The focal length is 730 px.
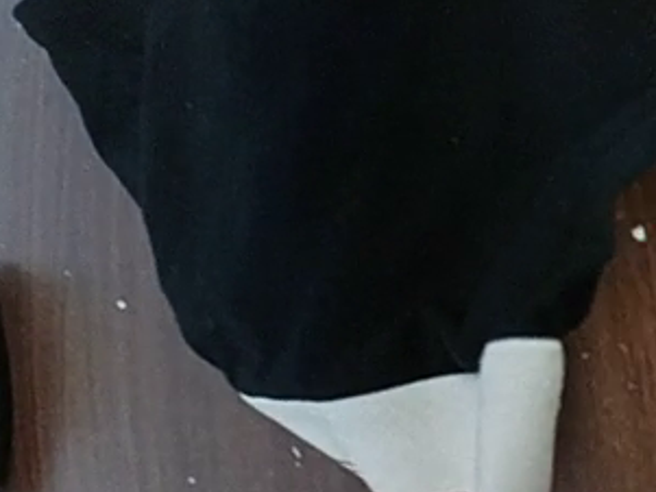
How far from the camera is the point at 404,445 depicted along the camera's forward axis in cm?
18.2

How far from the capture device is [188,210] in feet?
0.792

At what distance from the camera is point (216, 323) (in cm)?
22.6

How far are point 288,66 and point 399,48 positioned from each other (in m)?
0.037

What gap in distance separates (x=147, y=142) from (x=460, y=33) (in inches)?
5.03

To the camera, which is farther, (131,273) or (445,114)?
(131,273)

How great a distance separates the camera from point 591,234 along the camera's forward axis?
6.18 inches

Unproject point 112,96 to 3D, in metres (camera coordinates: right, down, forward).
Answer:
(-0.089, -0.058, 0.286)

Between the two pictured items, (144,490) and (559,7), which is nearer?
(559,7)

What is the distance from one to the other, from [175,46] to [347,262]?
118 mm

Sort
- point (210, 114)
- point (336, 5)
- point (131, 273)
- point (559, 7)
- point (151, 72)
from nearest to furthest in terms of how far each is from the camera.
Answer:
point (559, 7), point (336, 5), point (210, 114), point (151, 72), point (131, 273)

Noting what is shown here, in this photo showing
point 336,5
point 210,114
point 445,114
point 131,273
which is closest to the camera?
point 445,114

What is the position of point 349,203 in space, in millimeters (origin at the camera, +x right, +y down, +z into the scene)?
(6, -11, 197)

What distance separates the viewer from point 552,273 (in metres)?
0.161

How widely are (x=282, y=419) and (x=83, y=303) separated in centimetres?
14.4

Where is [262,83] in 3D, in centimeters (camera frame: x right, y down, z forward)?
(-2.1, -4.9, 21.9)

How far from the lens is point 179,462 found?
26.5 cm

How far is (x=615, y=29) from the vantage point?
0.502 feet

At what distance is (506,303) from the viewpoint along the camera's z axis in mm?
166

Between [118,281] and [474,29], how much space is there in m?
0.187

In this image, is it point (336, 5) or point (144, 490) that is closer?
point (336, 5)

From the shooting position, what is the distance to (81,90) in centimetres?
29.8
